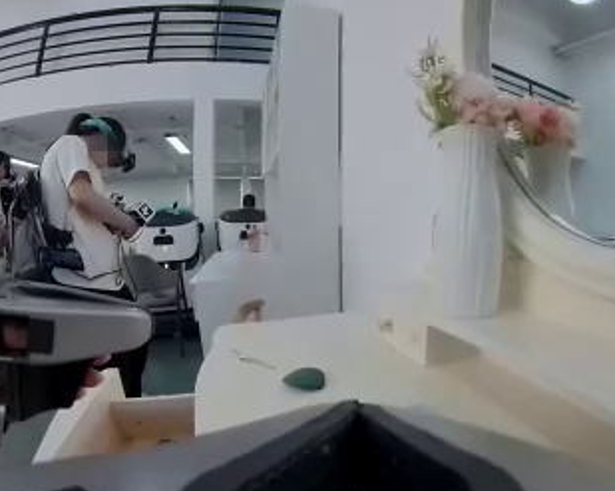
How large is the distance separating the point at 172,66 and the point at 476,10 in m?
3.57

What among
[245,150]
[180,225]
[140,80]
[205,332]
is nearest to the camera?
[205,332]

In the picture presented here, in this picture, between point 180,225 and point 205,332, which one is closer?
point 205,332

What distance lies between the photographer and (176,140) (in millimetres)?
4094

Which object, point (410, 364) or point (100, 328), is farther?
point (410, 364)

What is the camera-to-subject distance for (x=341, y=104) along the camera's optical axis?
1.17 meters

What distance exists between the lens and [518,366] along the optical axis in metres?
0.21

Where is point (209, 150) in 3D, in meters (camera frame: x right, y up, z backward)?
(-1.068, 1.029, -3.206)

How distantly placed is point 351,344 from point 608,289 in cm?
38.2

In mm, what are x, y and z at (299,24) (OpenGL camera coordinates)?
(-64, 924, -1122)

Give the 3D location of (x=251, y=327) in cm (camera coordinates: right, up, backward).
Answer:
(-11.6, -16.4, -60.2)

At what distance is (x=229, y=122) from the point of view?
378.9 centimetres

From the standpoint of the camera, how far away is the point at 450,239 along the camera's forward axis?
0.34 m

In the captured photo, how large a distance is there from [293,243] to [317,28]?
0.92 metres

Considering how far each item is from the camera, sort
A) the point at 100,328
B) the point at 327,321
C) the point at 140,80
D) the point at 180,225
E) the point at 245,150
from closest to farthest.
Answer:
1. the point at 100,328
2. the point at 327,321
3. the point at 180,225
4. the point at 140,80
5. the point at 245,150

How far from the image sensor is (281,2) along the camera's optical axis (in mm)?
3399

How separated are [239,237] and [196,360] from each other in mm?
1072

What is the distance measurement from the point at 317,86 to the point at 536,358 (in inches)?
48.26

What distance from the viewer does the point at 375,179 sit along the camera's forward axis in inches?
34.10

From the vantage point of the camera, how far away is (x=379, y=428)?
0.286 ft

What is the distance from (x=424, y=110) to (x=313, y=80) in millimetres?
954

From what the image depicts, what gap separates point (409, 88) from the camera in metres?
0.64
